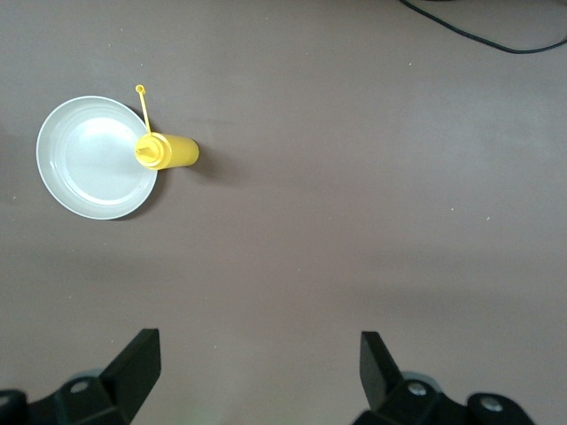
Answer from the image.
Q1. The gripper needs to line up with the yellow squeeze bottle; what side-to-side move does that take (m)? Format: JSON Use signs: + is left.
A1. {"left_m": 0.144}

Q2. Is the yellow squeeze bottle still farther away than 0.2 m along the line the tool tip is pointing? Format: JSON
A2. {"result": true}

